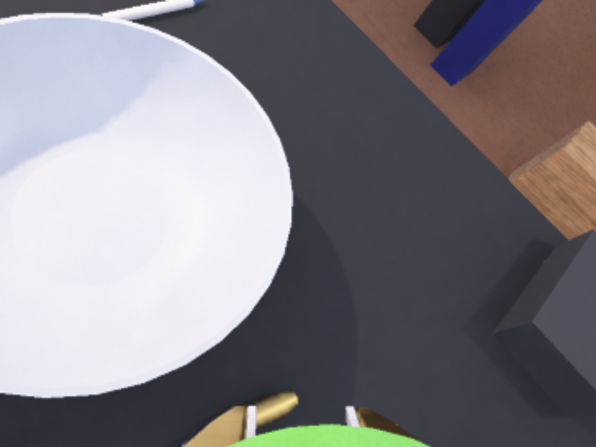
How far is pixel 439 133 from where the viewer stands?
0.364 meters

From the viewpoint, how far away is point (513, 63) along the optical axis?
2.113 metres

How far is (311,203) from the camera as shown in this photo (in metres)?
0.292

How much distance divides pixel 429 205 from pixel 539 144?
1.834m

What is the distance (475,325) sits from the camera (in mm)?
299

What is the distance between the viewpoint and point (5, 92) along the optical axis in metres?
0.221

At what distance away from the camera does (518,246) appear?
1.120ft

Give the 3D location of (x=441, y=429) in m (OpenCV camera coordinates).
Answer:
(0.075, 0.108, 0.262)

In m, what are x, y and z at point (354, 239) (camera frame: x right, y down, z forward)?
(0.035, 0.009, 0.292)

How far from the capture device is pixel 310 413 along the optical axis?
23.9cm

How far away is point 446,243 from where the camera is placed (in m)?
0.319
